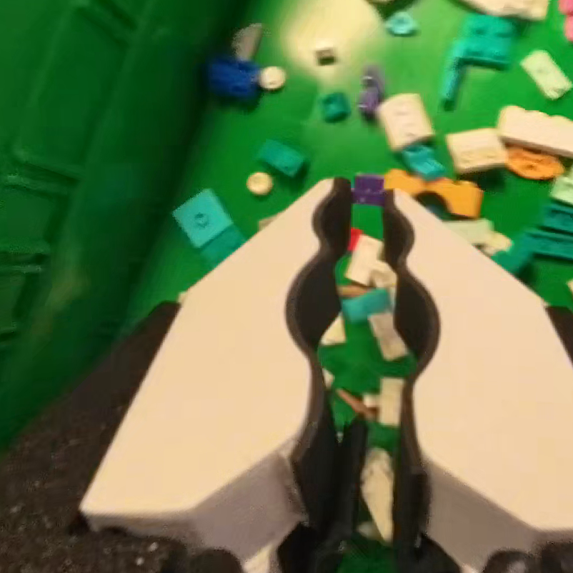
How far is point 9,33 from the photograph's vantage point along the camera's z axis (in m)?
0.130

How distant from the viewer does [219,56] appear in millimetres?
206

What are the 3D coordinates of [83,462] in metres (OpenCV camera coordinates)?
(-0.024, 0.021, 0.075)

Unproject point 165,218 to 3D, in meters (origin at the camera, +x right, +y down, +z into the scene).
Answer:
(-0.042, -0.026, 0.218)

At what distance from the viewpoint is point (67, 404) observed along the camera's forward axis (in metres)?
0.083

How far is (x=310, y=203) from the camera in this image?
0.401 ft

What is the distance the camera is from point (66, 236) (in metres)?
0.175

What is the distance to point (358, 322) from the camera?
206mm

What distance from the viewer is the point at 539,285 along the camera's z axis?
193mm

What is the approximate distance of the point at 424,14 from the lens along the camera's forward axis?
0.644ft

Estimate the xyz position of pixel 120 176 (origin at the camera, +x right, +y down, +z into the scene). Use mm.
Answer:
(-50, -36, 186)

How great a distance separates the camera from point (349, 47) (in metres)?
0.202
